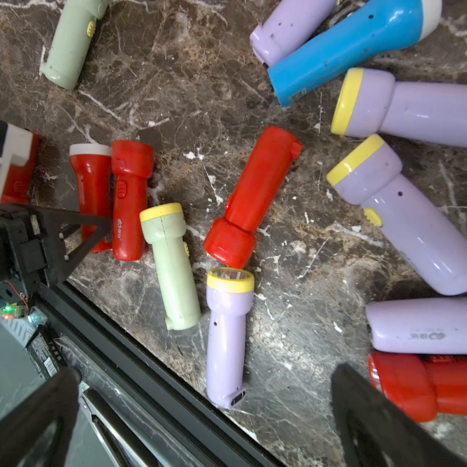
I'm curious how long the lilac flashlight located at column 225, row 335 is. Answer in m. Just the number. 0.128
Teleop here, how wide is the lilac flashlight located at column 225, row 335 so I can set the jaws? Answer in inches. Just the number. 1.4
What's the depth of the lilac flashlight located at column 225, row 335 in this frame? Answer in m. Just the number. 0.242
